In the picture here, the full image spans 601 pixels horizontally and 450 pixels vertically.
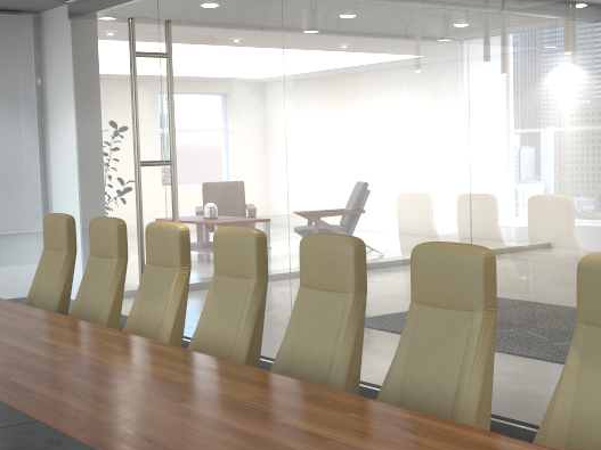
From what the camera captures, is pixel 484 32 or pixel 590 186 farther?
pixel 484 32

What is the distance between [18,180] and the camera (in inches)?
458

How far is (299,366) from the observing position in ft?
15.5

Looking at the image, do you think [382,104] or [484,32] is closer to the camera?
[484,32]

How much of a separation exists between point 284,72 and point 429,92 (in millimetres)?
1656

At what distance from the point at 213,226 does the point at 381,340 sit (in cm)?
236

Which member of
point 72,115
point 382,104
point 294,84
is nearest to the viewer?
point 382,104

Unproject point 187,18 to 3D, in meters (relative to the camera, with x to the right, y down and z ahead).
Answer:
(-1.00, -1.84, 9.06)

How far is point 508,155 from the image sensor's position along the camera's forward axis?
608 cm

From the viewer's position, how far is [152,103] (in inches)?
382

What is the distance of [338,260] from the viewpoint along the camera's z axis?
4603 mm

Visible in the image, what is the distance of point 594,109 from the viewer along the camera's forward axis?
18.2 ft

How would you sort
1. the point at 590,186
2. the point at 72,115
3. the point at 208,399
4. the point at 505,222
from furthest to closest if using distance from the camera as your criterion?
the point at 72,115 → the point at 505,222 → the point at 590,186 → the point at 208,399

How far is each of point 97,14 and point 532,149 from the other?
19.7ft

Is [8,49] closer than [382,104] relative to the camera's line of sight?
No

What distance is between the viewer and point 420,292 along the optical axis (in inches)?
164

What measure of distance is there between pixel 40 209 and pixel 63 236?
15.9 feet

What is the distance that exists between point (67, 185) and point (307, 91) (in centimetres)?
471

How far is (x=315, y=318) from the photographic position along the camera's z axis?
472 cm

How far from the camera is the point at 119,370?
425 cm

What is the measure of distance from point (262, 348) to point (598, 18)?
4114 millimetres

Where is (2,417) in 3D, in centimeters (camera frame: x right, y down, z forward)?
(-103, 67, 353)

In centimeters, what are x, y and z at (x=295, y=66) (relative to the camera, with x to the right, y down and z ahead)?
(-3, -122, 778)
